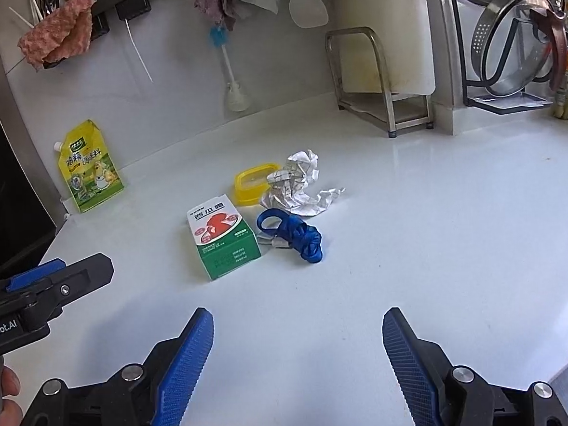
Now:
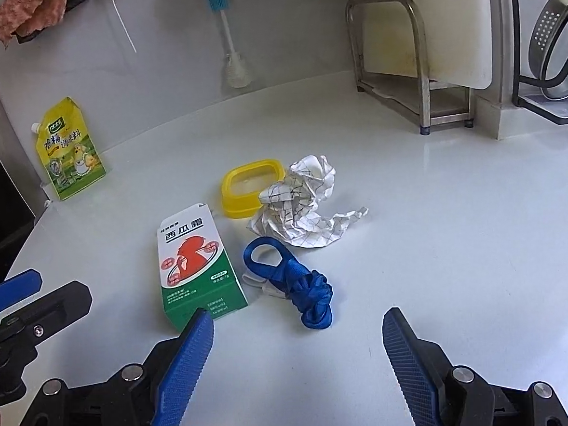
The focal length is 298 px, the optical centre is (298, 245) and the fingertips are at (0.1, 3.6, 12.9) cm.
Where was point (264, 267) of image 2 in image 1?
[272, 229]
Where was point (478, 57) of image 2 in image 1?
[423, 69]
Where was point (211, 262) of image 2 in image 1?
[233, 226]
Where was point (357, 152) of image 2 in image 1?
[340, 154]
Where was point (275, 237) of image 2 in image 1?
[278, 207]
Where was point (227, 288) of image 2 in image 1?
[246, 240]
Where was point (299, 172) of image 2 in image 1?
[293, 159]
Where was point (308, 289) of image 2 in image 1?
[304, 233]
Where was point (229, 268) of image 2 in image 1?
[247, 227]
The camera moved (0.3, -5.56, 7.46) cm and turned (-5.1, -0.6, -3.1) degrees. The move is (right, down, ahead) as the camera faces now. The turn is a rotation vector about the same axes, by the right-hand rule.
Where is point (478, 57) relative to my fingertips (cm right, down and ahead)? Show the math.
Match in image 1: (423, 69)
Lens distortion: too large to triangulate
Depth: about 18.4 cm
Right of the camera: about 15.7 cm
Down from the camera: about -16.3 cm
From the fingertips = (right, down, depth) - fingertips = (15.7, -16.3, 18.4) - (0.1, 3.6, 12.9) = (15.6, -19.9, 5.5) cm
Is that point where the fingertips would close? no
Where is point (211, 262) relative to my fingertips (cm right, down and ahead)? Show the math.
Match in image 1: (233, 226)
Lens distortion: small
Without the rotation = (233, 226) rotated by (5.1, 0.6, 3.1) degrees = (237, 196)
Disparity in y = 196 - 262 = -66 px
Pixels from centre = 196 - 245 = -49 px
Depth = (focal length * move down - pixels from centre * move ahead) / disparity = (298 * (-5.56) - (-49) * 7.46) / (-66) = (-1656.88 - (-365.54)) / (-66) = -1291.34 / (-66) = 19.6 cm
Right of the camera: about -5.9 cm
Down from the camera: about 1.2 cm
From the fingertips = (right, down, depth) - fingertips = (-5.9, 1.2, 19.6) - (0.1, 3.6, 12.9) = (-6.0, -2.4, 6.7) cm
Is that point where the fingertips would close? no
